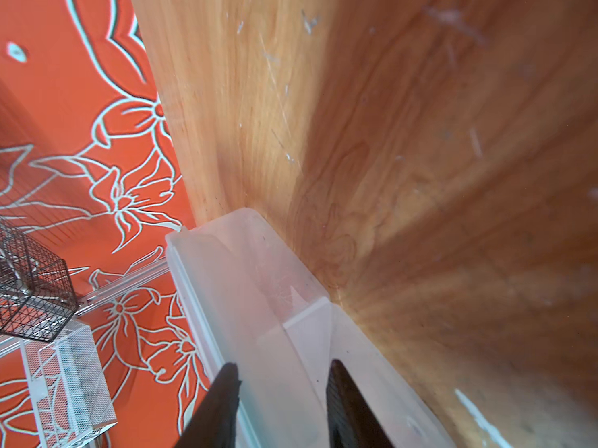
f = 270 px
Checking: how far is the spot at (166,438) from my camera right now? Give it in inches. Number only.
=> 26.0
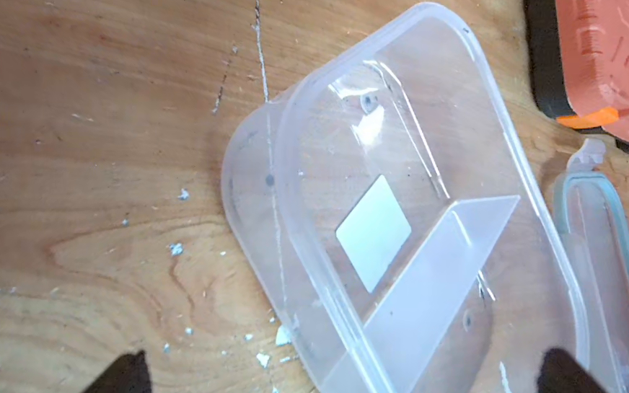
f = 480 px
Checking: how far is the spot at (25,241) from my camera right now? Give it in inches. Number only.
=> 6.0
